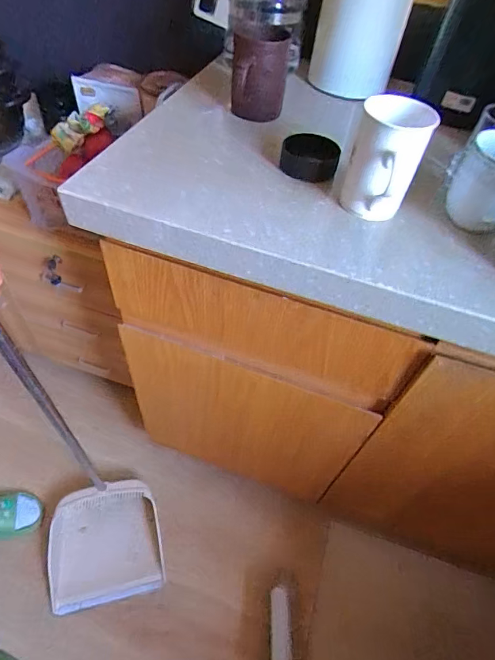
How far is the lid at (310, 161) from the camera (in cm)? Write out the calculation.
Edges: (279, 157), (340, 157)
Actual size ≈ 7.8 cm
Apparent size = 340 - 279 = 61 px
Focal length ≈ 390 px
Distance = focal length · actual size / apparent size = 390 · 7.8 / 61 = 49.9 cm
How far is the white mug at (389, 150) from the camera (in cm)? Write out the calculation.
Edges: (409, 97), (353, 214)
Actual size ≈ 14.2 cm
Apparent size = √((409 - 353)² + (214 - 97)²) = 130 px
Distance = focal length · actual size / apparent size = 390 · 14.2 / 130 = 42.6 cm
